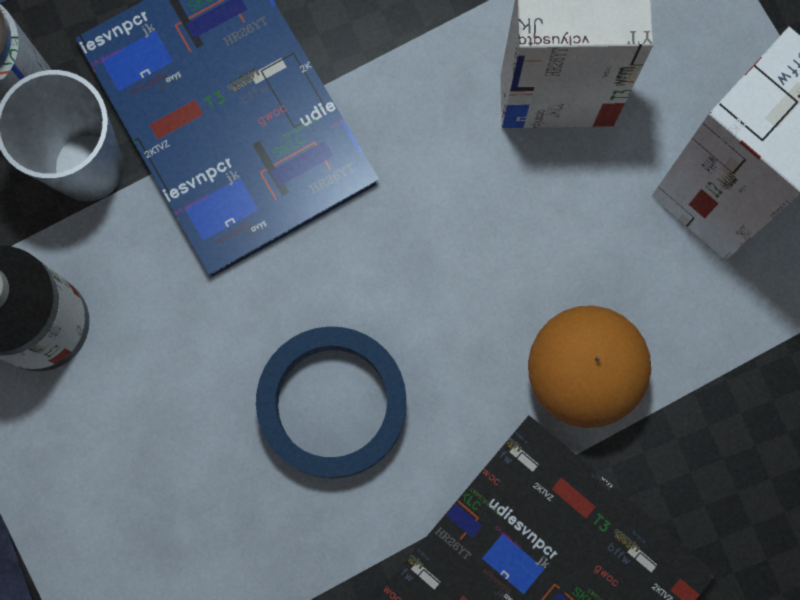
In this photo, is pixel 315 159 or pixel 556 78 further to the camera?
pixel 315 159

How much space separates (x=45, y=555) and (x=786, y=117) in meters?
0.563

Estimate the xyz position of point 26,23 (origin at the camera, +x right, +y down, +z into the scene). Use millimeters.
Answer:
(-273, -202, 1016)

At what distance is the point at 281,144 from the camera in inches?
38.81

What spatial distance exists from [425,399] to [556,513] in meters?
0.119

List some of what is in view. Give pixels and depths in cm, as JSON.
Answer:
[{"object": "cup", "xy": [61, 135], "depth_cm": 98.2}]

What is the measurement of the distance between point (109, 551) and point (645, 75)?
0.507 m

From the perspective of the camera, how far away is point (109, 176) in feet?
3.139

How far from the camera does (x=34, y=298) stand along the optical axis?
86.7cm

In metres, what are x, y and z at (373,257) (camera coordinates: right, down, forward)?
(-0.019, -0.030, 0.984)

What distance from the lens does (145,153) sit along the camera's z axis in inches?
38.80

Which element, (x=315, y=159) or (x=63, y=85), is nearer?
(x=63, y=85)

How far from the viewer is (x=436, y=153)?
99.7 centimetres

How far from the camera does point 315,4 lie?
3.338 feet

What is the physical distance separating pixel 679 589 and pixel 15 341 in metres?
0.463

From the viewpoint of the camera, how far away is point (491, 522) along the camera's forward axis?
938mm

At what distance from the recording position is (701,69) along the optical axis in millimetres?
1006
